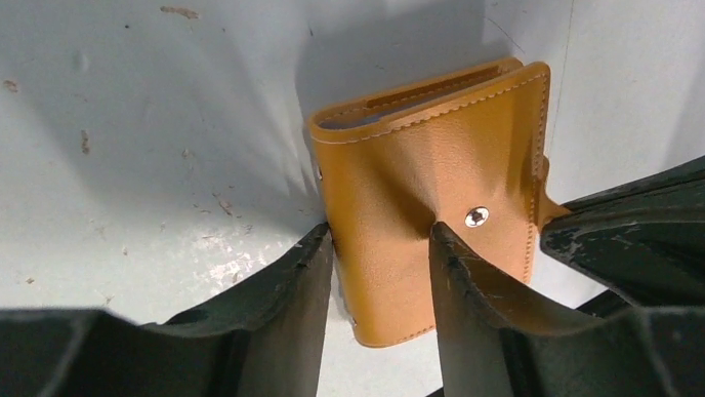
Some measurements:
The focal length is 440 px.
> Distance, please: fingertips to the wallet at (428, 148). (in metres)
0.037
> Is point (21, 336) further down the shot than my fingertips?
yes
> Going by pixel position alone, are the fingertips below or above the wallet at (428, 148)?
below
